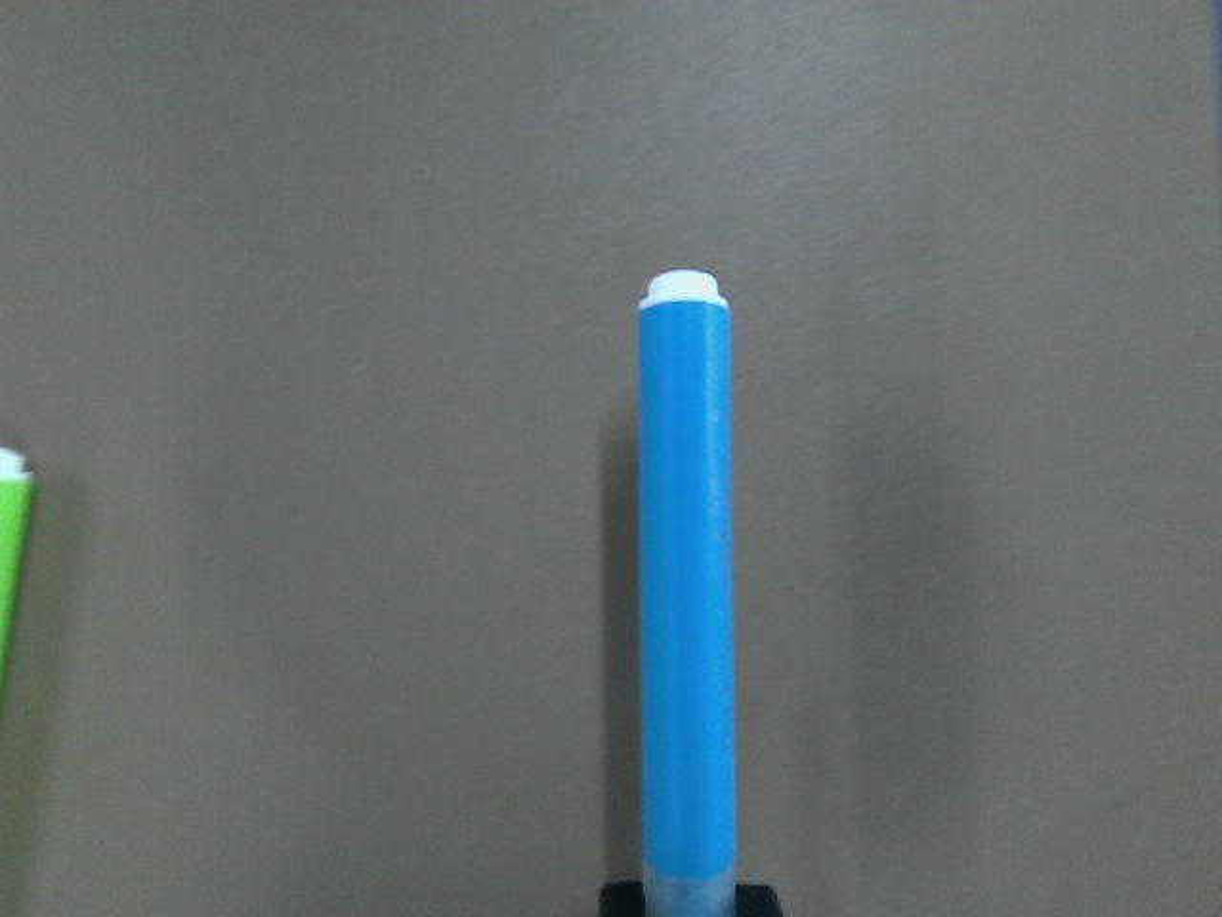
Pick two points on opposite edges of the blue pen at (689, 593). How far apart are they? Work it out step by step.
Actual span ≈ 1.4 cm
Edges: (642, 594), (730, 593)
Span in the image = √((730 − 642)² + (594 − 593)²) = 88 px
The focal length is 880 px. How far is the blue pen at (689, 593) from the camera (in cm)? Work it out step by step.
Distance = focal length × actual span ÷ span in the image = 880 × 1.4 ÷ 88 = 14.0 cm
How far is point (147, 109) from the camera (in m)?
0.202
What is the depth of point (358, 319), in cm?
19.4
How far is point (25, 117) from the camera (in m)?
0.202
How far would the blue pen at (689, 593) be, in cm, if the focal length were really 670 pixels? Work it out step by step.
Distance = focal length × actual span ÷ span in the image = 670 × 1.4 ÷ 88 = 10.7 cm
